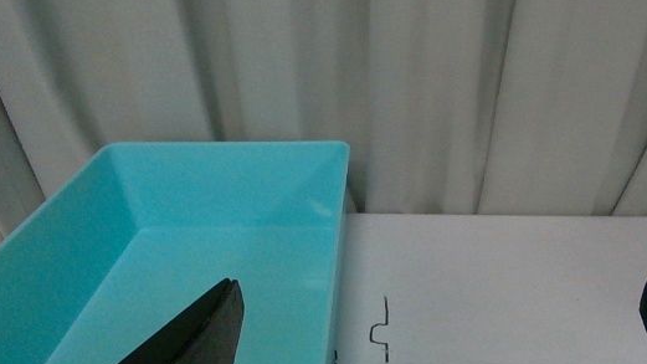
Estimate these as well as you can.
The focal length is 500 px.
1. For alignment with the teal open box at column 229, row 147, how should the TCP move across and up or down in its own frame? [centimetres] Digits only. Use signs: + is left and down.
(+16.5, +14.6)
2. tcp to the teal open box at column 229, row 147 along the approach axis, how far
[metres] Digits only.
0.357
